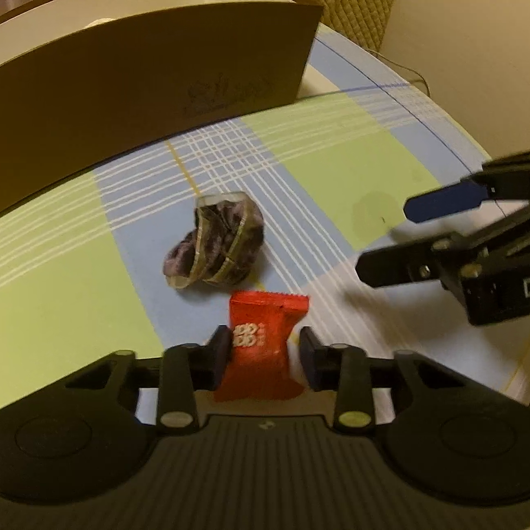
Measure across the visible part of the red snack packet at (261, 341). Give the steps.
True size ≈ 5.6 cm
Edge pixels: (258, 399), (265, 292)
Size in pixels = √((265 − 258)² + (399 − 292)²) = 107 px
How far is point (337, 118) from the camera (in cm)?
29.6
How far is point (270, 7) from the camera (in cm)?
17.5
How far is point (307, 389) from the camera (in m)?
0.17
